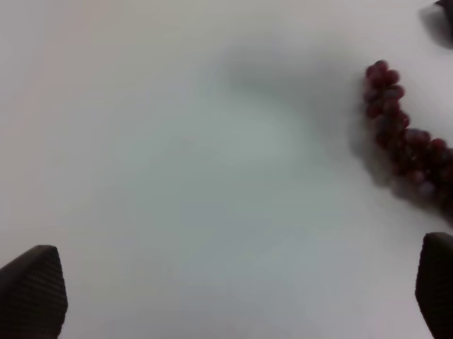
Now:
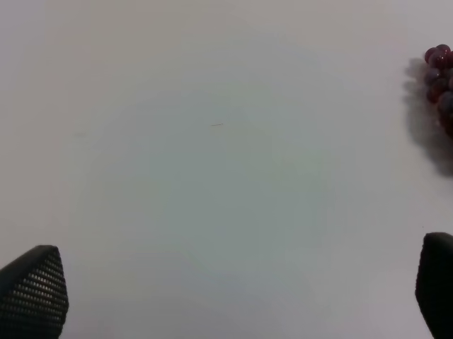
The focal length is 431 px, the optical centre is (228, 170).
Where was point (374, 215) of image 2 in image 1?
[321, 225]
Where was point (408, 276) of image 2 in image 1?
[347, 276]
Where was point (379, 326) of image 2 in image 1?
[324, 319]
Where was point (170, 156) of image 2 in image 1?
[146, 179]
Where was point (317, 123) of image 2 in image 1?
[273, 141]
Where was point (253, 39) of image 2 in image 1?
[213, 54]
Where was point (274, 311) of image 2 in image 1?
[242, 313]
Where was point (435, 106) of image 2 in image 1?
[373, 121]
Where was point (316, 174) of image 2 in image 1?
[273, 190]
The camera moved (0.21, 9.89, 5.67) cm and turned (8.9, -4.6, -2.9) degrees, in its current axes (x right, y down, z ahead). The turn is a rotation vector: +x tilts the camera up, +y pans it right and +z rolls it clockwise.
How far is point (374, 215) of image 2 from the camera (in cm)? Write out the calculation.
In image 1: (321, 225)
Lens distortion: small
Without the rotation = (321, 225) rotated by (-8.9, 4.6, 2.9) degrees = (357, 303)
Disparity in y = 303 - 215 = 88 px
Pixels from centre = 303 - 170 = 133 px
Depth = (focal length * move down - pixels from centre * move ahead) / disparity = (431 * 9.89 - 133 * 5.67) / 88 = (4262.59 - 754.11) / 88 = 3508.48 / 88 = 39.9 cm
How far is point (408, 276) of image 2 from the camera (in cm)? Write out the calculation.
In image 1: (347, 276)
Lens distortion: small
Without the rotation = (347, 276) rotated by (-8.9, 4.6, 2.9) degrees = (385, 362)
Disparity in y = 362 - 276 = 86 px
Pixels from centre = 362 - 170 = 192 px
Depth = (focal length * move down - pixels from centre * move ahead) / disparity = (431 * 9.89 - 192 * 5.67) / 86 = (4262.59 - 1088.64) / 86 = 3173.95 / 86 = 36.9 cm
